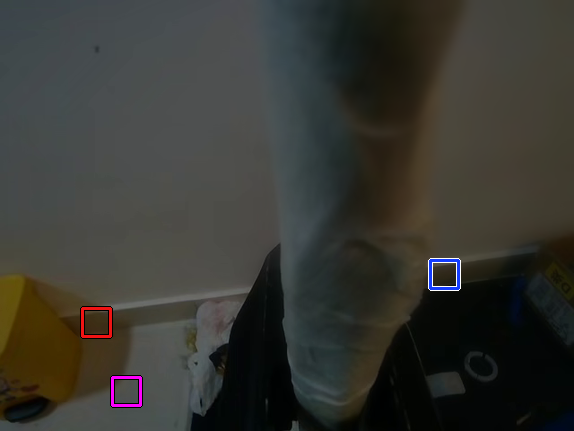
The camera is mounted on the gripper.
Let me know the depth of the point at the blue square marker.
79.3 cm.
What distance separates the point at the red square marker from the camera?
82.7 cm.
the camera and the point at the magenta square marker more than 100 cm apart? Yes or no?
No.
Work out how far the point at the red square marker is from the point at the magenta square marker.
17.4 cm.
